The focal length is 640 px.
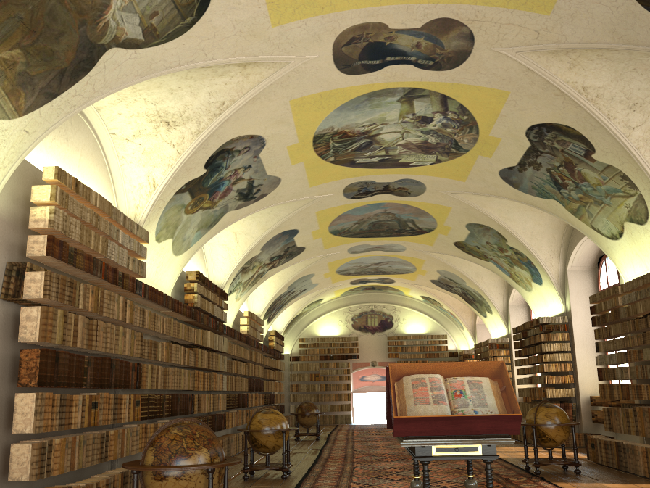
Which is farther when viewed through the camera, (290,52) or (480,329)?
(480,329)

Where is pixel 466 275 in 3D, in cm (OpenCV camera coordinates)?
(600, 135, 2720)

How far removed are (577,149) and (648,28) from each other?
419cm

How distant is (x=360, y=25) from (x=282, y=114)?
9.83 ft

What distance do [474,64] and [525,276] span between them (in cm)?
1199

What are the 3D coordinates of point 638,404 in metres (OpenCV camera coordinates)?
(6.86, 3.50, 13.94)

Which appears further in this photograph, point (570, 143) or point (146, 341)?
point (570, 143)

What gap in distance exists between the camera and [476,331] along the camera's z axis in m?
35.1

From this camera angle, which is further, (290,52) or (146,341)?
(146,341)

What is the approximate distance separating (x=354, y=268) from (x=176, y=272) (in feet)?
50.6

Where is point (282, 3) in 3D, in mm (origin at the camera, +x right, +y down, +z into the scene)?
(-615, -3511, 9460)

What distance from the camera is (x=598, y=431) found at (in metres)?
18.7

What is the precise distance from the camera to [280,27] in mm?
10008

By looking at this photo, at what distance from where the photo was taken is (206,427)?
727cm

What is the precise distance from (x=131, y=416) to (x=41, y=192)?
4.55m

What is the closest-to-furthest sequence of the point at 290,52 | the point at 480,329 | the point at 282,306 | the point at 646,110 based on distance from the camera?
the point at 290,52
the point at 646,110
the point at 282,306
the point at 480,329

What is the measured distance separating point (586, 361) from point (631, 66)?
10984 mm

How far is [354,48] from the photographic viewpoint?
11095 millimetres

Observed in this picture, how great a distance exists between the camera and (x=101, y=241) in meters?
10.2

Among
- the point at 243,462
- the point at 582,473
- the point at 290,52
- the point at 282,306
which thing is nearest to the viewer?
the point at 290,52

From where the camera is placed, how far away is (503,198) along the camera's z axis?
1748 cm

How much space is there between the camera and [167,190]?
507 inches

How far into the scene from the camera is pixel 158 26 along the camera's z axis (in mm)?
8784
